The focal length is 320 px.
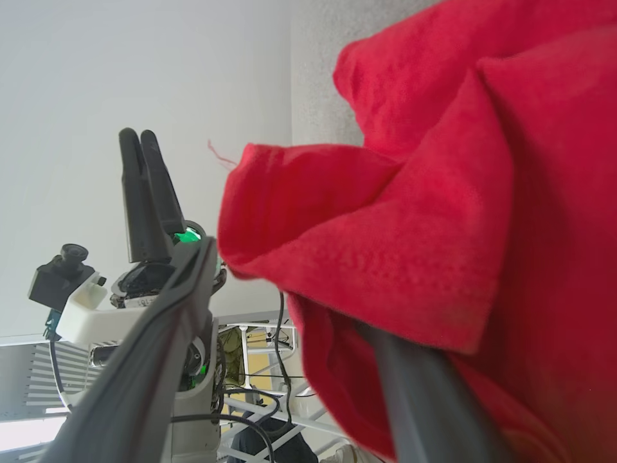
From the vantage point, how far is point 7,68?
1.651 ft

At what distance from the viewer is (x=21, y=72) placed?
20.14 inches

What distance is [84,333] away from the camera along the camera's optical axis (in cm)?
17.8

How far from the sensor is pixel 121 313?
183 mm

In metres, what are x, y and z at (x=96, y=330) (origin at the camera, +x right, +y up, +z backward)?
(-0.130, -0.061, -0.179)

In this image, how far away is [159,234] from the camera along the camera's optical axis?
198mm

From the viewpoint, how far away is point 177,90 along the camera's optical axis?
58.6 cm

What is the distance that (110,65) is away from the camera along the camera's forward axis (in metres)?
0.548

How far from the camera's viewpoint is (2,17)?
1.573 ft

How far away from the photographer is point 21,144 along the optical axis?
54.5 cm

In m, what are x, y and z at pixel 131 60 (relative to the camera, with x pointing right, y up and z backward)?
(-0.334, 0.324, -0.553)

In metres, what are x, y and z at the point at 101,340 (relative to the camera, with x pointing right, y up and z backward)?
(-0.128, -0.068, -0.181)
